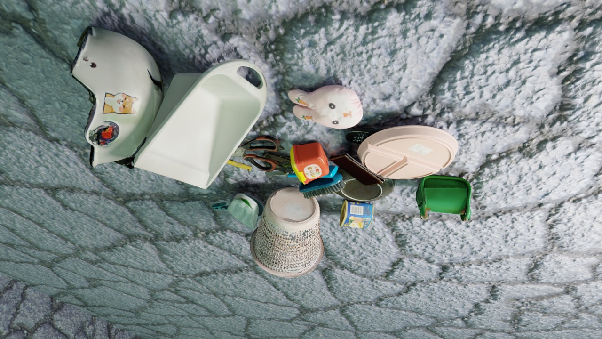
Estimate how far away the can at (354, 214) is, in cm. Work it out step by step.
Opposite edges: (340, 214), (373, 214)
True size across the view: about 9.6 cm
Apparent size = 373 - 340 = 33 px
Focal length: about 430 px
Distance = focal length * true size / apparent size = 430 * 9.6 / 33 = 125.1 cm
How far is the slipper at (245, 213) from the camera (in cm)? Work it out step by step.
Opposite edges: (227, 207), (256, 225)
True size across the view: about 10.4 cm
Apparent size = sqrt((256 - 227)^2 + (225 - 207)^2) = 34 px
Distance = focal length * true size / apparent size = 430 * 10.4 / 34 = 131.5 cm
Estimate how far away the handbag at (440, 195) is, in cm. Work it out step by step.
Opposite edges: (415, 197), (470, 197)
True size across the view: about 13.8 cm
Apparent size = 470 - 415 = 55 px
Distance = focal length * true size / apparent size = 430 * 13.8 / 55 = 107.9 cm
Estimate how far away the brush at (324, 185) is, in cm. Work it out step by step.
Opposite edges: (299, 191), (342, 177)
True size across the view: about 12.1 cm
Apparent size = sqrt((342 - 299)^2 + (191 - 177)^2) = 45 px
Distance = focal length * true size / apparent size = 430 * 12.1 / 45 = 115.6 cm
